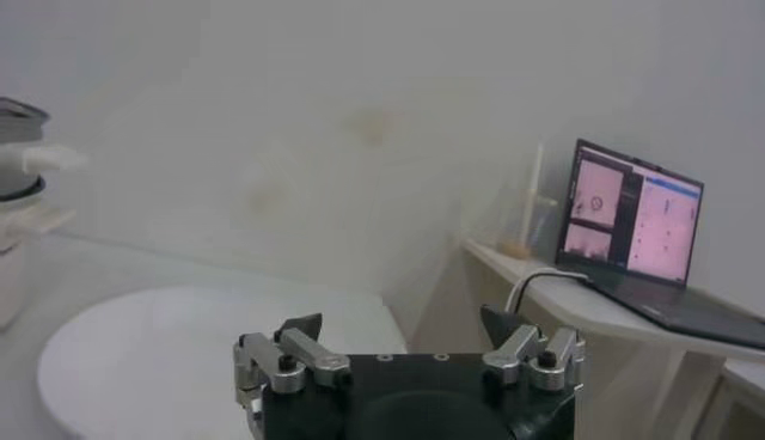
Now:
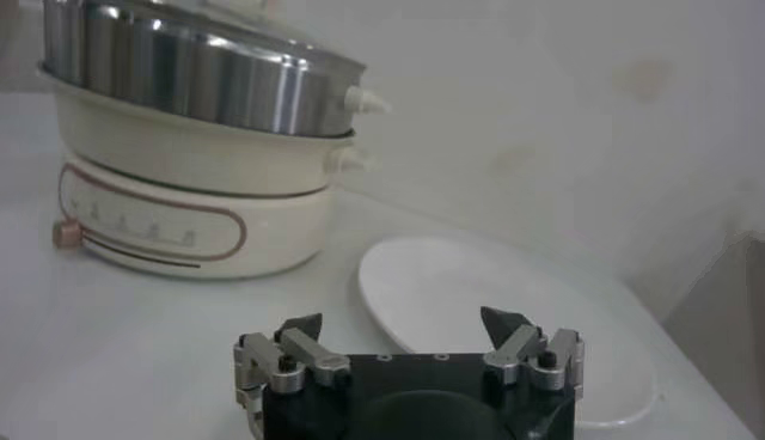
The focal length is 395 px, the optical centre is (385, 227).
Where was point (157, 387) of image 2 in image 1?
out of view
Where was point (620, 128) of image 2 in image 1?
[357, 165]
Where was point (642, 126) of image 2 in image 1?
[374, 163]
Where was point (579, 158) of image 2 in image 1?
[327, 192]
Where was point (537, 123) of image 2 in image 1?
[285, 163]
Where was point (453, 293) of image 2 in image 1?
[186, 345]
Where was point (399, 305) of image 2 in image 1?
[103, 375]
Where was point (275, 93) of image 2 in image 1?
out of view
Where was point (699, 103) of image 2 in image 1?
[412, 144]
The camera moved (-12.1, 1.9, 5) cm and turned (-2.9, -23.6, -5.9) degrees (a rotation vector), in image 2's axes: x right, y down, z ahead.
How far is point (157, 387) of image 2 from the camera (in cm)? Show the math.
In image 1: out of view, so can't triangulate
Depth by eye ~ 25.2 cm
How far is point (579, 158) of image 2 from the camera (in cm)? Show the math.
In image 1: (327, 192)
Lens distortion: small
With the camera's turn undone = (327, 192) rotated by (2.9, 23.6, 5.9) degrees = (498, 173)
Parallax in x = 498 - 579 = -81 px
Pixels from centre = 498 - 385 = 113 px
Depth = (focal length * move right - pixels from centre * move ahead) / parallax = (395 * (-12.1) - 113 * 5) / (-81) = (-4779.5 - 565) / (-81) = -5344.5 / (-81) = 66.0 cm
